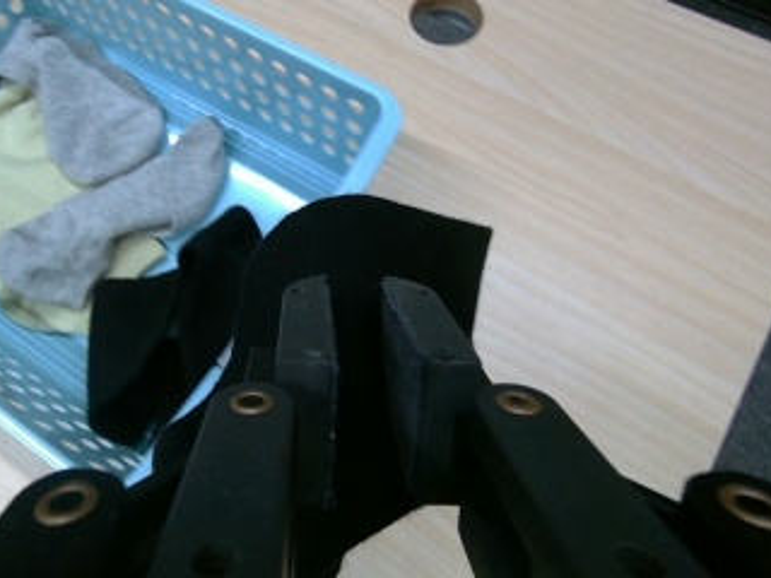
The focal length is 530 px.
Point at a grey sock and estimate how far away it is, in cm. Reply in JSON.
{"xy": [54, 254], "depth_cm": 28.0}
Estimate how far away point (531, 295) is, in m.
0.29
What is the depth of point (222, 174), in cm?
31.4
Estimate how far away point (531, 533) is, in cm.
5.3
